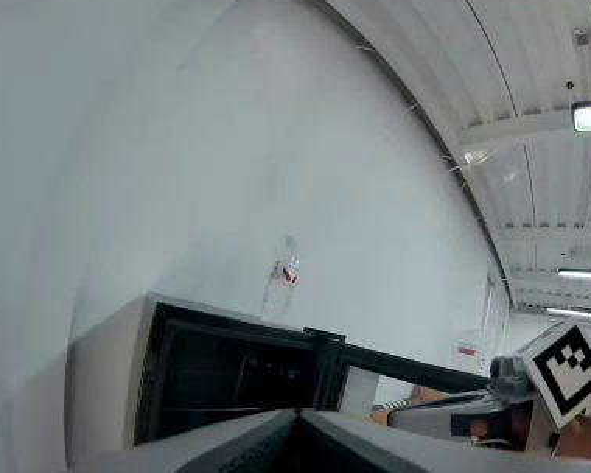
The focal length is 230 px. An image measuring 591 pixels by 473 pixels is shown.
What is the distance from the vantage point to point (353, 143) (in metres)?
1.177

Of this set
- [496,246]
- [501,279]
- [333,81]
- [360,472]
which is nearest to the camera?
[360,472]

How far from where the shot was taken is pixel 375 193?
1.252 metres

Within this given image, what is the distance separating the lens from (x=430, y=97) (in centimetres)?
155.2

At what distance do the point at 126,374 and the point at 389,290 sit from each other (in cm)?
129.2

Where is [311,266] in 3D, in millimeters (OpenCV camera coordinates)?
(66, 120, 940)

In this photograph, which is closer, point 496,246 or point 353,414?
point 353,414

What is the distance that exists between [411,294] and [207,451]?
162.2 centimetres

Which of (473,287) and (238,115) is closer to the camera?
(238,115)

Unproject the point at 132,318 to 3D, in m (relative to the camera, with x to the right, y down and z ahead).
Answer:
(-0.452, 0.204, 0.541)

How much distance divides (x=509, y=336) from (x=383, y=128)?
592.0 centimetres

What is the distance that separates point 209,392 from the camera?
0.564 metres

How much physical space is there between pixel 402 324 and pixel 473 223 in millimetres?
1992

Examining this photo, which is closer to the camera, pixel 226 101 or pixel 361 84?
pixel 226 101

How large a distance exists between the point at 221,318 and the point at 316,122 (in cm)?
95.5

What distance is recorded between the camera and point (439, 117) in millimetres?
1631

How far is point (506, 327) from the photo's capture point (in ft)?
12.986

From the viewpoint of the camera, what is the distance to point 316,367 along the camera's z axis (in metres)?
0.452

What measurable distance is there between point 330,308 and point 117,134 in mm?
981

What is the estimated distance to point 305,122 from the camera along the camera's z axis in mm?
996

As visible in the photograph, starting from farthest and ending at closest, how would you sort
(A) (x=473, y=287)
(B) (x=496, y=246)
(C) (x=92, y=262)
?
(B) (x=496, y=246) > (A) (x=473, y=287) > (C) (x=92, y=262)

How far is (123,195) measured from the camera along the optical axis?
56.3cm

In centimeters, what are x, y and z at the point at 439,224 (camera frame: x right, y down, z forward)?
(116.1, -13.9, 178.1)
